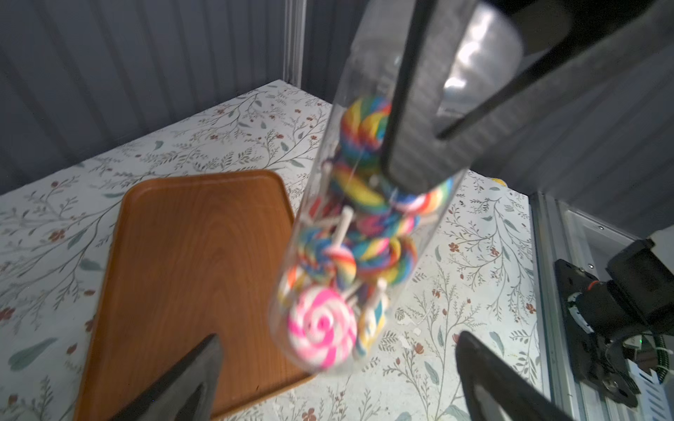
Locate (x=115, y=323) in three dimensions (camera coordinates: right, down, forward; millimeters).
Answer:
(-227, 109, 241)

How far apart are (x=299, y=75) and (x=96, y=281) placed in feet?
2.134

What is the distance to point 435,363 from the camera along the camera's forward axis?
28.2cm

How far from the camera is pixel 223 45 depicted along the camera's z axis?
19.56 inches

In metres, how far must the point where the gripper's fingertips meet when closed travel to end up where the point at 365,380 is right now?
0.206

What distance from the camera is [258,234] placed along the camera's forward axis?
13.34 inches

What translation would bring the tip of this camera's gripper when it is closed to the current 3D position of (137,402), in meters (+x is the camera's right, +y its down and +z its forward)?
(-0.054, -0.002, -0.032)

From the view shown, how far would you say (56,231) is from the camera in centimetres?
29.2

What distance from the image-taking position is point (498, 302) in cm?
35.2

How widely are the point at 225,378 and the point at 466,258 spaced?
1.216ft

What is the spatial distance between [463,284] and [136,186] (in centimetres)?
50.0

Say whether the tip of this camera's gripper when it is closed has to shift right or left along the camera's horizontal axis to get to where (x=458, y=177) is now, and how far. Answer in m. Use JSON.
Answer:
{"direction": "right", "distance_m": 0.038}

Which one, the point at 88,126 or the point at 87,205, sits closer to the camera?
the point at 87,205

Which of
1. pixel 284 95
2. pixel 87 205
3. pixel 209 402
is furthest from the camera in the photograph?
pixel 284 95

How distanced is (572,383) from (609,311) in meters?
0.105

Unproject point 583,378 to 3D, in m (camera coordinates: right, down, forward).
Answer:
(0.312, 0.200, 0.298)

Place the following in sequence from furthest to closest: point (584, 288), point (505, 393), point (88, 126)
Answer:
point (584, 288)
point (88, 126)
point (505, 393)

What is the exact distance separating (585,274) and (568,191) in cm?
21.8

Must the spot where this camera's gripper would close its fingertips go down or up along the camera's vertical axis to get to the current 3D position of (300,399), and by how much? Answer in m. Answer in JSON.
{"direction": "down", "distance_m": 0.127}

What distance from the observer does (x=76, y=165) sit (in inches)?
14.10

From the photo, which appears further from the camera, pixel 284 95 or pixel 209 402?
pixel 284 95

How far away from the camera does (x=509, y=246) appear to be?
431 mm

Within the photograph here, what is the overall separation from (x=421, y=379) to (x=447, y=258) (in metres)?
0.179

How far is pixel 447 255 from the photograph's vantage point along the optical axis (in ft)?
1.278

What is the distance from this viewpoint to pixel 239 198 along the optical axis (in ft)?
1.230

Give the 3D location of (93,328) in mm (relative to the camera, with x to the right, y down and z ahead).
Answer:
(-238, 109, 230)

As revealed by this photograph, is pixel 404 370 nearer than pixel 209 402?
No
